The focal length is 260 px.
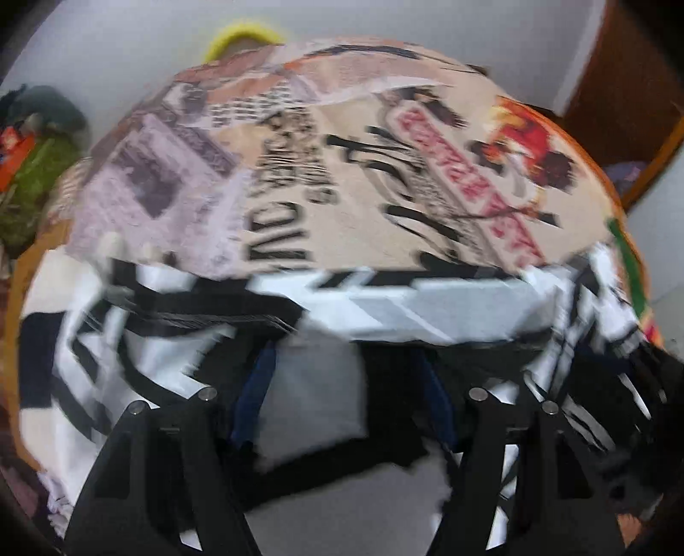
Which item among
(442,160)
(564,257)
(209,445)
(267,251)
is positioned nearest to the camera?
(209,445)

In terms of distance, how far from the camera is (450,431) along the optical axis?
6.5cm

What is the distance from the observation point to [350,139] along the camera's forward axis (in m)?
0.287

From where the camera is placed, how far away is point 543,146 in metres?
0.242

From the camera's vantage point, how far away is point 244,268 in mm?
156

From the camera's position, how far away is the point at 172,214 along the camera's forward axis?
0.937 feet

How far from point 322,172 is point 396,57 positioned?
0.269 m

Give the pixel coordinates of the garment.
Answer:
(419, 308)

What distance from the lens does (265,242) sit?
0.167 metres

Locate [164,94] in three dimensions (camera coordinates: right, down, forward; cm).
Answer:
(-29.7, -30.2, 28.0)

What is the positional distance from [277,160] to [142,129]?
0.249m

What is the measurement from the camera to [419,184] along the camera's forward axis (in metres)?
0.254

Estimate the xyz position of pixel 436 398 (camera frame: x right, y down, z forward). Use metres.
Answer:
(0.033, 0.043, 0.080)

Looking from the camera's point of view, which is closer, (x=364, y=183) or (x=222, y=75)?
(x=364, y=183)

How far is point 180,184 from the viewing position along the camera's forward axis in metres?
0.293

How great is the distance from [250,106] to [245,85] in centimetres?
4.8

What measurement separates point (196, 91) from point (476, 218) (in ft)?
1.408

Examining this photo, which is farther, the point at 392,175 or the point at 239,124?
the point at 239,124
